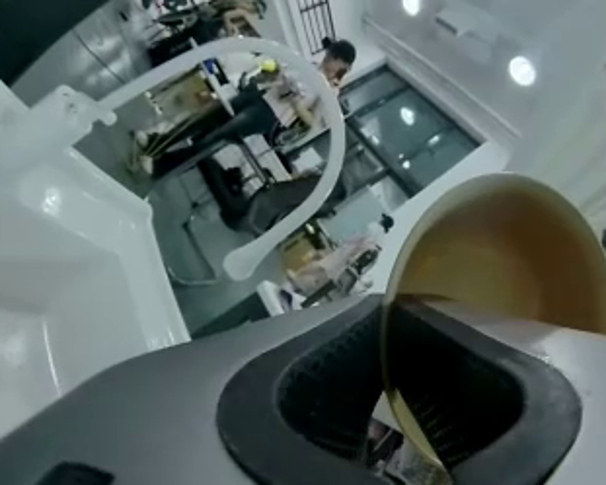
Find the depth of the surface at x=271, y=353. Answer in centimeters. approx. 7.9 cm
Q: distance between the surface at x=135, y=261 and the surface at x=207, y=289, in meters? approx. 1.525 m
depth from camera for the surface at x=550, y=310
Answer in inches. approx. 5.0 in
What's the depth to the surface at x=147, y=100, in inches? approx. 91.0 in
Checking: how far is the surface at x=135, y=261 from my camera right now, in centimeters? approx. 45.0 cm
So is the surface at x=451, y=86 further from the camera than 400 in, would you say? no
